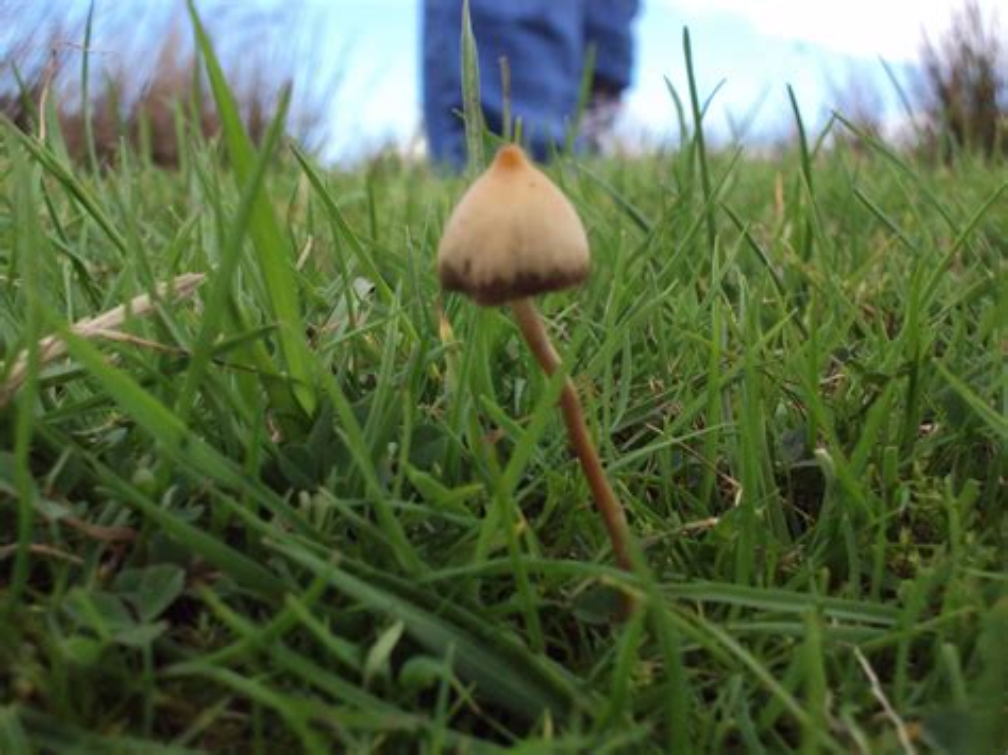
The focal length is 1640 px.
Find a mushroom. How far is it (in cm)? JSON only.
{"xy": [528, 264], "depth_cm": 14.6}
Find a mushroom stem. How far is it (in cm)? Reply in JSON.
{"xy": [577, 430], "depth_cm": 15.7}
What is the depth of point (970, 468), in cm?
18.7
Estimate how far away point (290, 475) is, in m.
0.17
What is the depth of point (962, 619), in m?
0.16
